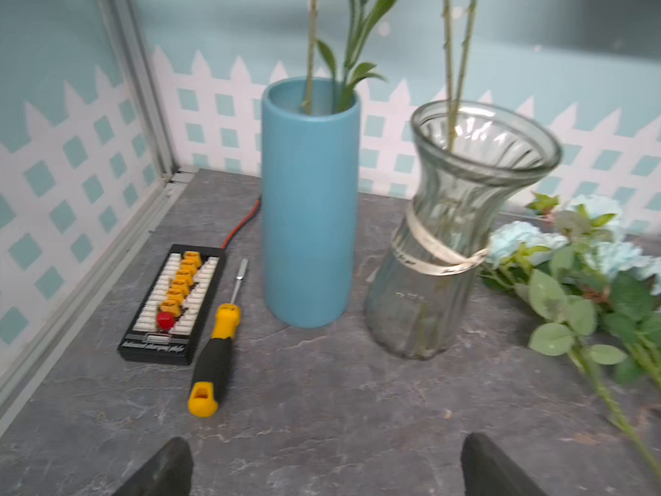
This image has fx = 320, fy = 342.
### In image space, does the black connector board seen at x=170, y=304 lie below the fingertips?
No

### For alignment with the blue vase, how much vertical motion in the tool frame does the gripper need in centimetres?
2.2 cm up

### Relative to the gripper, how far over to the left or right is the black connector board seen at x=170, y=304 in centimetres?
16.1 cm to the left

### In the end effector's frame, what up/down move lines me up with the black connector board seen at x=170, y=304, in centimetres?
8.8 cm down

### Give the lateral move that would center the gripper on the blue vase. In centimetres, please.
1.2 cm to the left

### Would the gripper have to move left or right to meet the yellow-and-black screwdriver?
Left

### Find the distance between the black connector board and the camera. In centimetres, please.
Roughly 33.2 cm

